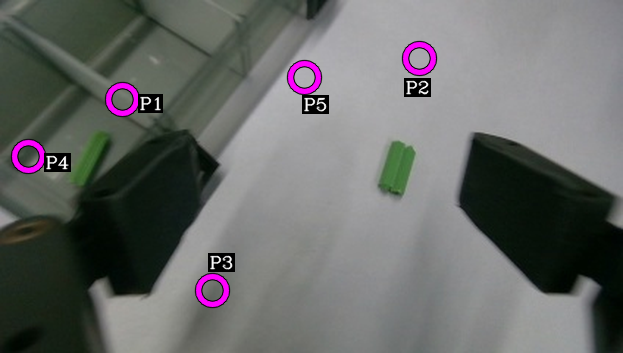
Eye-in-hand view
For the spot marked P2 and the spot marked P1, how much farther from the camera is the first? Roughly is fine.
Just about 64 millimeters.
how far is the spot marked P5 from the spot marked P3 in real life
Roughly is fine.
Estimated: 111 millimeters.
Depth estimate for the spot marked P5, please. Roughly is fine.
Around 166 millimeters.
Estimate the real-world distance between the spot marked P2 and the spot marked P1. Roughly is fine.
Close to 149 millimeters.
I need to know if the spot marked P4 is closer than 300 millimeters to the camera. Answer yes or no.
yes
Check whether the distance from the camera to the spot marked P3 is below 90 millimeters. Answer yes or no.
no
